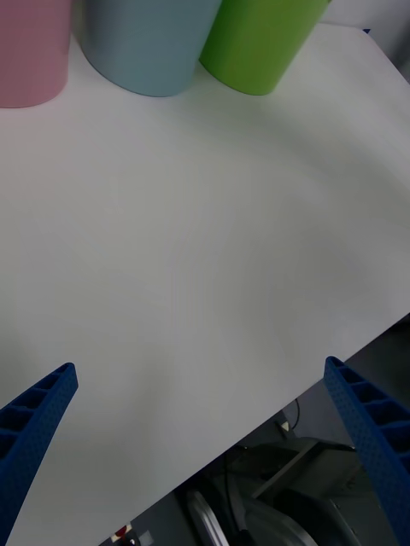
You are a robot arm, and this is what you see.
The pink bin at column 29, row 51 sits 30.6 cm from the camera.
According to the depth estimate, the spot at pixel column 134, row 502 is 24.6 cm from the camera.
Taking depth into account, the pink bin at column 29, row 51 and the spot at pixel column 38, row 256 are 19.0 cm apart.
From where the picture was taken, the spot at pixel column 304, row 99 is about 58.6 cm away.
